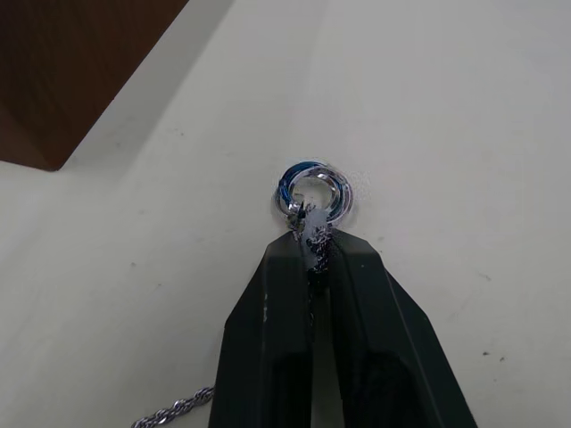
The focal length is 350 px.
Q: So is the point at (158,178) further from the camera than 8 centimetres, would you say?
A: yep
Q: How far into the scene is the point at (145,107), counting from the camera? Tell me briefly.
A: 13.7 centimetres.
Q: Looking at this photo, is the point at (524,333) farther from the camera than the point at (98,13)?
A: nope
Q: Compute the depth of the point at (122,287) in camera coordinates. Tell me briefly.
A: I'd estimate 9.6 centimetres.
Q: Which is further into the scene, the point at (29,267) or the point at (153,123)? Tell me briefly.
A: The point at (153,123).
